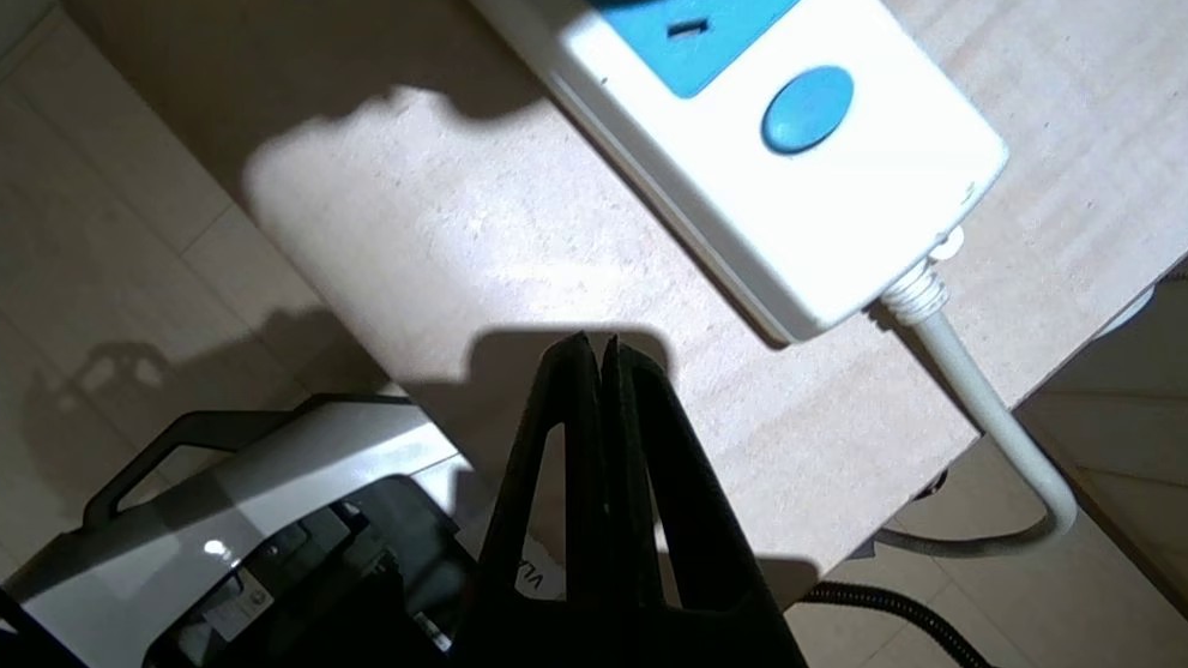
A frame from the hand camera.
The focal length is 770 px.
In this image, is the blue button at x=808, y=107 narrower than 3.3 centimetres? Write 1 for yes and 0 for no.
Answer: 1
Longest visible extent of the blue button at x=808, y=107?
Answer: Maybe 2.2 centimetres.
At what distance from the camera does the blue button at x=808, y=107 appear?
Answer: Its depth is about 15.5 centimetres.
